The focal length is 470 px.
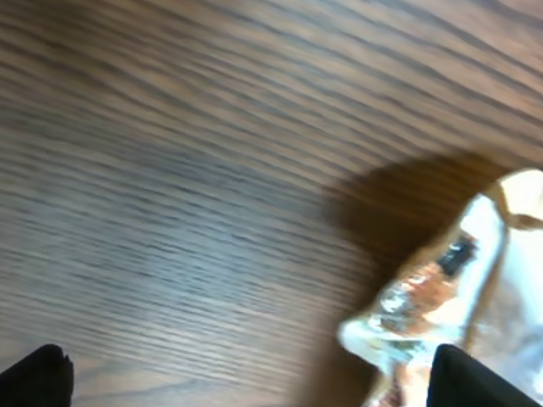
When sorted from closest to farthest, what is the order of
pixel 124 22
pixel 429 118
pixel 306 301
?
pixel 124 22
pixel 429 118
pixel 306 301

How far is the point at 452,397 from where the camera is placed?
0.077 m

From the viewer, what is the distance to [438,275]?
0.133 meters

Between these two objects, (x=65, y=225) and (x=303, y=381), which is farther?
(x=303, y=381)

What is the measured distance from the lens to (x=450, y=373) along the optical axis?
7.9 centimetres

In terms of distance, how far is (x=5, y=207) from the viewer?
0.457 ft

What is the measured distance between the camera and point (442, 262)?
0.435 feet

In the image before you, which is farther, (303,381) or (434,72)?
(303,381)

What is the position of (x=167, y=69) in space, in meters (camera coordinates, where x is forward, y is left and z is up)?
(0.126, 0.028, 0.036)

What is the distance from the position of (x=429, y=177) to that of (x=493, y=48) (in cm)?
4.1

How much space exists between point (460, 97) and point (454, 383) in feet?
0.291

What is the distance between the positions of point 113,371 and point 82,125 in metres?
0.098

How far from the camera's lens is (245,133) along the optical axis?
136 millimetres

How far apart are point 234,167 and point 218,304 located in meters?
0.052

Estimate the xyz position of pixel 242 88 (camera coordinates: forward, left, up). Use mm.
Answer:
(130, 8, 32)

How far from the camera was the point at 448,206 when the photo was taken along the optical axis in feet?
0.509

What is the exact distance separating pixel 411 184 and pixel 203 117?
0.068 meters

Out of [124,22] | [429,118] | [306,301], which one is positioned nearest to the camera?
[124,22]

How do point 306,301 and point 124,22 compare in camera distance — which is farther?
point 306,301

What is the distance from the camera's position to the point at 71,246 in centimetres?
14.8

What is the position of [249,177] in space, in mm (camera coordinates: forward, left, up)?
(143, 7, 8)

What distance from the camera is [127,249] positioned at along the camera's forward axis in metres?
0.150

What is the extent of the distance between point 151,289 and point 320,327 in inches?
2.48
